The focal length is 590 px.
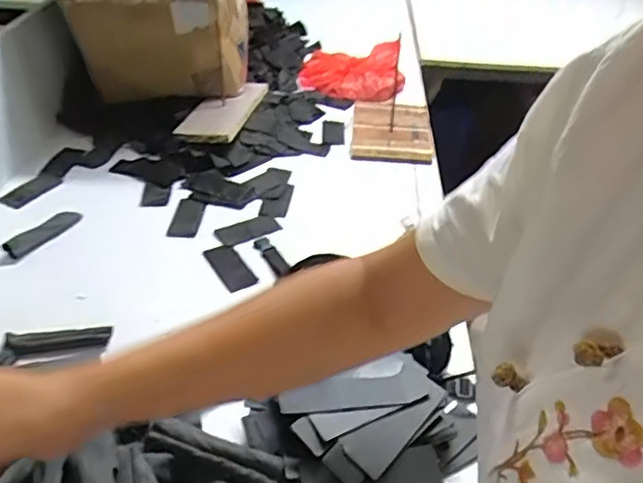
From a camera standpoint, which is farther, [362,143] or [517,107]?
[517,107]

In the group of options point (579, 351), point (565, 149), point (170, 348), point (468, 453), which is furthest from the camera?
point (468, 453)

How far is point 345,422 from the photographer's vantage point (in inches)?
26.56

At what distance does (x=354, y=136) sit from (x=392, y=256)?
3.229 ft

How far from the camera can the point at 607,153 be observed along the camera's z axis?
0.275 metres

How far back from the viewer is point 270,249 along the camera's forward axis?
1.082 meters

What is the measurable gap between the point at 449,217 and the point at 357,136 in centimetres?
103.8

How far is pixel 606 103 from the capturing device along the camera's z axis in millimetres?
277

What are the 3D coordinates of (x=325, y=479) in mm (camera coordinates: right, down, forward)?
(4, 256, 639)

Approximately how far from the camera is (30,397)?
35.9 centimetres

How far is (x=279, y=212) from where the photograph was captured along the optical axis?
1.170 meters

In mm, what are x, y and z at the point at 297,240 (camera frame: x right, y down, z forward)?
(-45, -2, 1138)

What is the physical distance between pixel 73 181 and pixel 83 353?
48.8 centimetres

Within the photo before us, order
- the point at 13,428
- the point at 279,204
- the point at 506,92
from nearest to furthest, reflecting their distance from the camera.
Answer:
the point at 13,428 < the point at 279,204 < the point at 506,92

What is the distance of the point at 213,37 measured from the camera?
1.322 meters

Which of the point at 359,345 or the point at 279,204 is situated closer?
the point at 359,345

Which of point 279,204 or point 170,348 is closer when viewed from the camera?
point 170,348

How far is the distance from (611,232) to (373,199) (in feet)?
3.175

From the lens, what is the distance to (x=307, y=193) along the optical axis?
1198 millimetres

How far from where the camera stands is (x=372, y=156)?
4.362ft

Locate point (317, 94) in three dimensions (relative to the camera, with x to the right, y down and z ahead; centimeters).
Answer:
(-1.0, -38.6, 156.4)

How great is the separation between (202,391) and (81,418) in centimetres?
7.7

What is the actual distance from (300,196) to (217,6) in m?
0.477
